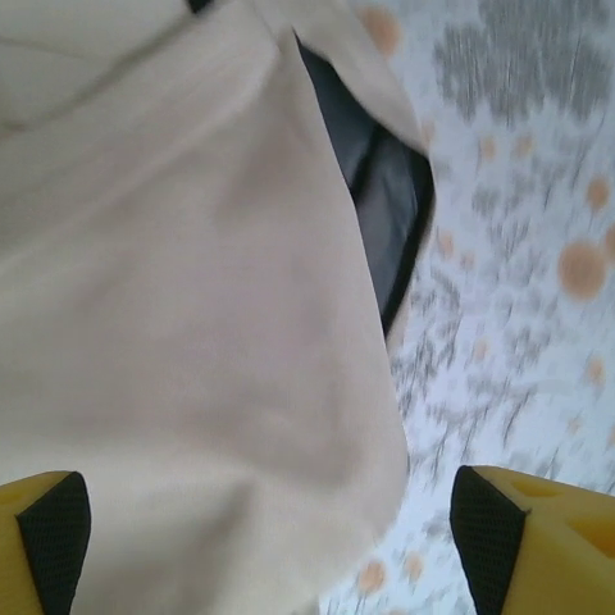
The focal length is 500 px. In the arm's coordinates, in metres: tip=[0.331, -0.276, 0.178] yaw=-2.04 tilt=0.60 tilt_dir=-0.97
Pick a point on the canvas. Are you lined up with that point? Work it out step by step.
Canvas: at (105, 322)
Spot straight below the gripper: (186, 417)
Offset right in the picture ~ -0.030 m
Offset up in the picture ~ 0.037 m
Picture right, in the arm's axes = (cos(yaw), sin(yaw)) = (cos(-2.04), sin(-2.04)) = (-0.452, -0.892)
Picture up, in the arm's axes = (-sin(yaw), cos(yaw)) = (0.892, -0.452)
Move = offset right * picture right + offset up * picture up = -0.030 * (-0.452, -0.892) + 0.037 * (0.892, -0.452) = (0.047, 0.010) m
New position = tip + move = (0.331, -0.276) + (0.047, 0.010) = (0.378, -0.266) m
Length of the move = sqrt(0.047**2 + 0.010**2) = 0.048 m
Lined up (within 0.02 m)? 0.048 >= 0.02, so no
